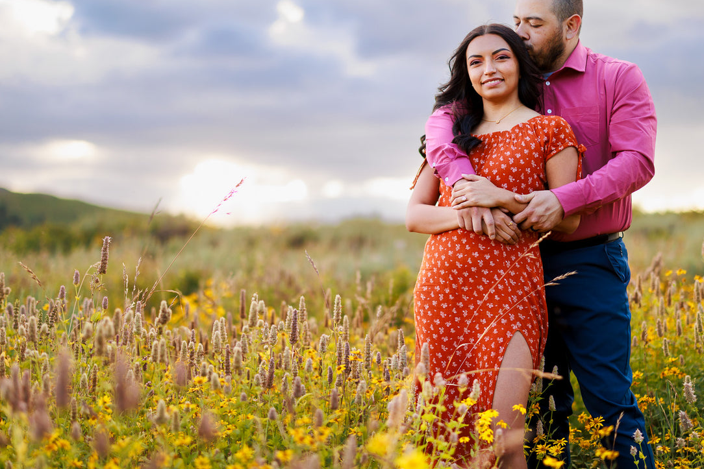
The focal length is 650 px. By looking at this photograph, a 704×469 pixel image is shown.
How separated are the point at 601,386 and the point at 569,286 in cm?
60

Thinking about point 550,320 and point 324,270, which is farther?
point 324,270

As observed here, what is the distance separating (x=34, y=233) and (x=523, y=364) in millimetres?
19267

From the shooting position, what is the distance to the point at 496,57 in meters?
3.62

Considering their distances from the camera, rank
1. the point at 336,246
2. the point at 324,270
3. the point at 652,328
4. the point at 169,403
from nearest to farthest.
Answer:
the point at 169,403, the point at 652,328, the point at 324,270, the point at 336,246

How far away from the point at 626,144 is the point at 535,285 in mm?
1044

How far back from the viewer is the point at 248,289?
8717 mm

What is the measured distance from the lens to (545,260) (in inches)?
151

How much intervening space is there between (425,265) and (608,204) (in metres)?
1.14

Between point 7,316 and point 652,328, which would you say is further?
point 652,328

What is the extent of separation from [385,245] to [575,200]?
16.1m

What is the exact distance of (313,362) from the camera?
3.69 metres

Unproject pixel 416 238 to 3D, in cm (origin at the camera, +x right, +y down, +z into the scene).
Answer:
(227, 13, 2257)

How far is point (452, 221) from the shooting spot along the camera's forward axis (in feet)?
11.4

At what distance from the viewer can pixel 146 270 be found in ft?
37.0

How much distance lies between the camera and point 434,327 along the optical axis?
3496mm

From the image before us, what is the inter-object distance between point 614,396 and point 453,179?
1562 mm

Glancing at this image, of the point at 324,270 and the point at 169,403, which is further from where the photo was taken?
the point at 324,270

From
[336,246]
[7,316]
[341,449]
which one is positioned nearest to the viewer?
[341,449]

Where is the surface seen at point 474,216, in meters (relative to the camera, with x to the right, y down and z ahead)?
(0.64, -0.09, 3.35)

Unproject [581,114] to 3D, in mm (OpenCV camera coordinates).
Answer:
(1416, -741, 3904)

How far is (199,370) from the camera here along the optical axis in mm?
3723

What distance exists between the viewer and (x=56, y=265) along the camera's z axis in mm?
12866
